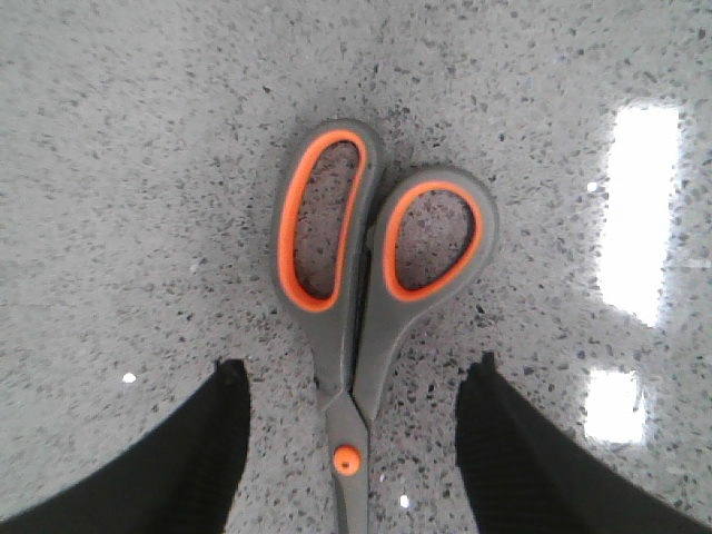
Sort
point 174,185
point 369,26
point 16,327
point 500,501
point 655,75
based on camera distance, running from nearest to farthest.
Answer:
point 500,501 < point 655,75 < point 369,26 < point 174,185 < point 16,327

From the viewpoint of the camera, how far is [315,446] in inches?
8.23

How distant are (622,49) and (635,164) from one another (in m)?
0.036

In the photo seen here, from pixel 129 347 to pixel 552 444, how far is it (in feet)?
0.613

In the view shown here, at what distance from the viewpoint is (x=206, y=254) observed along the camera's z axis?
0.214m

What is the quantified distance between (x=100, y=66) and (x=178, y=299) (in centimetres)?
9.8

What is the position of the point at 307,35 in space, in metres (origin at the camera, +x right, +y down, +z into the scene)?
(-0.018, -0.076, 0.199)

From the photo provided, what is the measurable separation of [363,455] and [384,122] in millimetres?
120

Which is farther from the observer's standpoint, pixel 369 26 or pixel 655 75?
pixel 369 26

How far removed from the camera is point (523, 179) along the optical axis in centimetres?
18.3

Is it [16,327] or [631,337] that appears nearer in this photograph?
[631,337]

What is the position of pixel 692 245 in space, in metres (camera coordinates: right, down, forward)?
(0.105, 0.000, 0.173)

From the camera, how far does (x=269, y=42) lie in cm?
20.2

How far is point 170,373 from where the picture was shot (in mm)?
221

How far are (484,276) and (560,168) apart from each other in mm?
43

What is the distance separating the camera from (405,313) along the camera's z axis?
7.34 inches

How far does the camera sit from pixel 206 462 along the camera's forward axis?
0.083 meters

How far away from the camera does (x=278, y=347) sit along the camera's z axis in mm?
210

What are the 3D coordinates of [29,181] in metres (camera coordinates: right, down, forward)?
(-0.136, -0.026, 0.231)

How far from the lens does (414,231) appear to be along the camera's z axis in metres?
0.194

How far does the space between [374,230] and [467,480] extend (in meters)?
0.097

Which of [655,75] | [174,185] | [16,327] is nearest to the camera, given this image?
[655,75]
